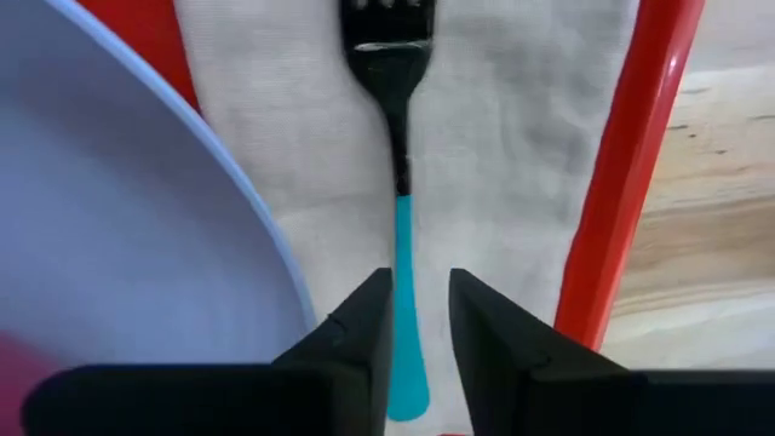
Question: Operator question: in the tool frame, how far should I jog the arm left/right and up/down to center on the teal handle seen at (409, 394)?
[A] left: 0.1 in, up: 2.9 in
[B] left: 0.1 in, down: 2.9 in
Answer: B

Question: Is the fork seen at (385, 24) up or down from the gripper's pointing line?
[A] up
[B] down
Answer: A

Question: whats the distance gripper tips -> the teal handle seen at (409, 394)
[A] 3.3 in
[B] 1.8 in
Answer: A

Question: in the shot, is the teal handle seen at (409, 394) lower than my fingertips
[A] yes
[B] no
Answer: A

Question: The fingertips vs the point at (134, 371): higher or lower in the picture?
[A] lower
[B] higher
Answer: B

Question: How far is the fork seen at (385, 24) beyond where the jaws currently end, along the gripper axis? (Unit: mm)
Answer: 16 mm.

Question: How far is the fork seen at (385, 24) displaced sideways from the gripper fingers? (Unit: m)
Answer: Left: 0.011 m.

